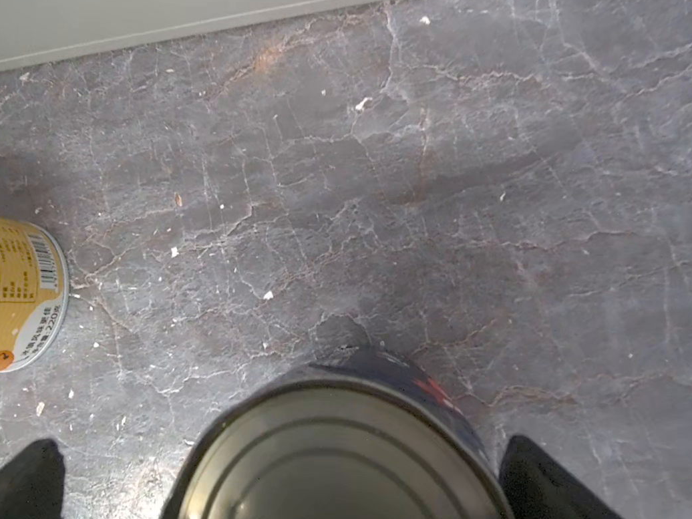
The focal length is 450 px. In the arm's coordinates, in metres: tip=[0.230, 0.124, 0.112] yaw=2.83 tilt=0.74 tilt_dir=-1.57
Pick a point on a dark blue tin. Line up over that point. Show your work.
Dark blue tin: at (344, 511)
Spot straight below the gripper: (276, 469)
Gap right in the image ≈ 0.015 m
Gap up in the image ≈ -0.002 m
Image right, in the arm's axes = (cos(yaw), sin(yaw)) = (cos(2.83), sin(2.83)) = (-0.952, 0.307)
Image up, in the arm's axes = (-sin(yaw), cos(yaw)) = (-0.307, -0.952)
Move = gap right × image right + gap up × image up = 0.015 × (-0.952, 0.307) + (-0.002) × (-0.307, -0.952) = (-0.014, 0.007) m
Target = tip + move = (0.230, 0.124) + (-0.014, 0.007) = (0.216, 0.131) m
Distance to move = √((-0.014)² + 0.007²) = 0.016 m
Lined up before the move (within 0.02 m)? 0.016 < 0.02, so yes
